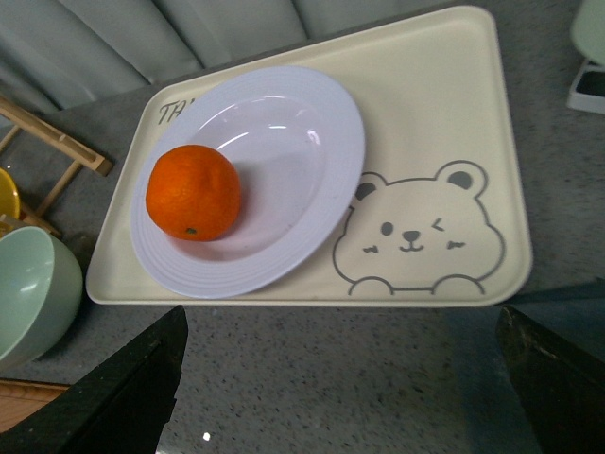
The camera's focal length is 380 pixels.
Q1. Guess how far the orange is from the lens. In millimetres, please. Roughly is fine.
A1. 279 mm.

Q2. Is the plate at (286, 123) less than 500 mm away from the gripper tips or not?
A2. Yes.

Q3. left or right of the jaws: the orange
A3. Left.

